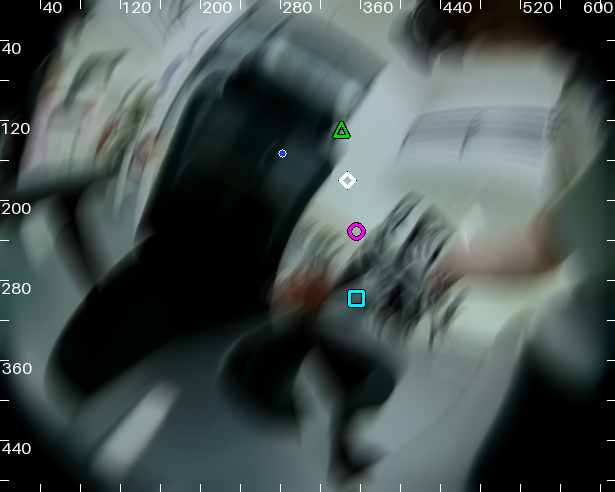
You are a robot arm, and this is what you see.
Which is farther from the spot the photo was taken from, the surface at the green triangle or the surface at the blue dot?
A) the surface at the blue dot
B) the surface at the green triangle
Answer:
B
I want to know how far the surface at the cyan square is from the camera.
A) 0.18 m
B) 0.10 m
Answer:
A
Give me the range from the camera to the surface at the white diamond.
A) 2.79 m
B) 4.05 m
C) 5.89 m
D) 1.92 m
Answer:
A
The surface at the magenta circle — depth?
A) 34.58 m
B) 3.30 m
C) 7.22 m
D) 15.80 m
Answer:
B
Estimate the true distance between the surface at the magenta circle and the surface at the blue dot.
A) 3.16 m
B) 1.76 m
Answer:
A
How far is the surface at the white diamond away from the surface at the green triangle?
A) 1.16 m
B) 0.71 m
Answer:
A
